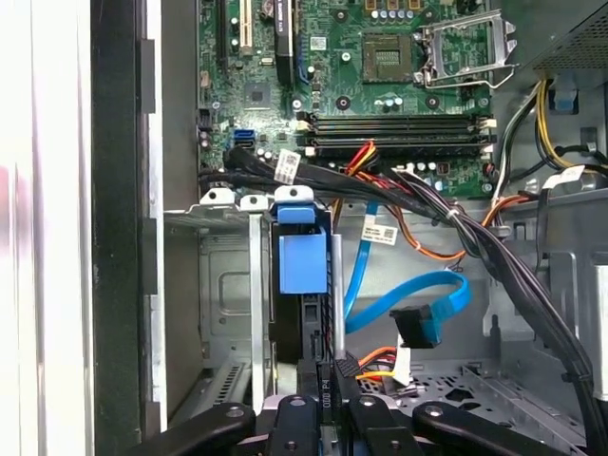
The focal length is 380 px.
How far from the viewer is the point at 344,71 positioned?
0.31 metres

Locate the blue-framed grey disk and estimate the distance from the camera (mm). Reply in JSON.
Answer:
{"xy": [302, 261], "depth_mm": 169}

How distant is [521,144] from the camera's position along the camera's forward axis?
1.053 ft

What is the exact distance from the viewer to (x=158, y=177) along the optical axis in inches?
6.20

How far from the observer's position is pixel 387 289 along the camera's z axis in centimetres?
32.4

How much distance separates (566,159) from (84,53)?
0.43 m

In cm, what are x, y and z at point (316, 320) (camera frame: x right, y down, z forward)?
(0.7, 4.1, 17.3)

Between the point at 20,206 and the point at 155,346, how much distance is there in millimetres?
257

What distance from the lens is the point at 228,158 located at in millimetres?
274

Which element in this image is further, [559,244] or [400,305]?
[400,305]

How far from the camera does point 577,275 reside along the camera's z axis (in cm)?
22.2

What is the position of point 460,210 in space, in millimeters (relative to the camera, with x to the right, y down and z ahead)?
(106, -14, 251)

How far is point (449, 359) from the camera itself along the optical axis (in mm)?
323

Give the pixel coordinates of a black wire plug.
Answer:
[323,380]

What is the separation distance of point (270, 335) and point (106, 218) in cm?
8.5

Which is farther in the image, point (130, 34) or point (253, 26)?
point (253, 26)

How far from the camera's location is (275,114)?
0.31 metres

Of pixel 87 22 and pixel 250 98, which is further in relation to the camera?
pixel 250 98

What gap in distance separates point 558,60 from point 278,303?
27.2 centimetres

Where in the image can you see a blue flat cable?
[401, 290]
